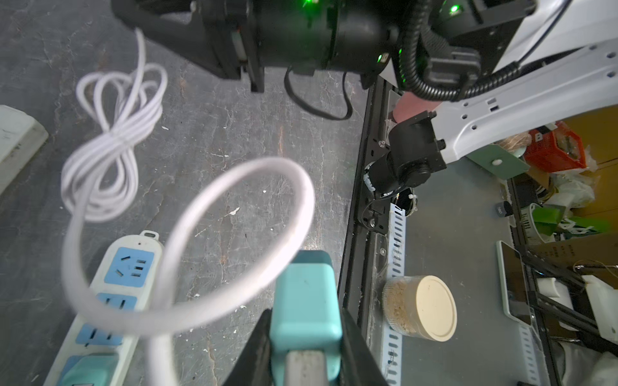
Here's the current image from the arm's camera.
Q: What distance is point (449, 103) from the camera at?
A: about 11.5 inches
Q: Guess how far the white blue-socketed power strip at (147, 239) is from the lens.
A: about 9.4 inches
Q: Can you tell how far point (331, 141) is from the camera?
A: about 17.2 inches
Q: Looking at this photo, is point (454, 35) or point (100, 250) farther from where the picture was taken?
A: point (100, 250)
Q: Distance, point (331, 141) to the white blue-socketed power strip at (147, 239)?
A: about 13.2 inches
Q: Tell me how far into the scene point (290, 17) sits, measured from the camera.
A: about 5.7 inches
Q: Point (356, 155) or point (351, 312), which one's closer?
A: point (351, 312)
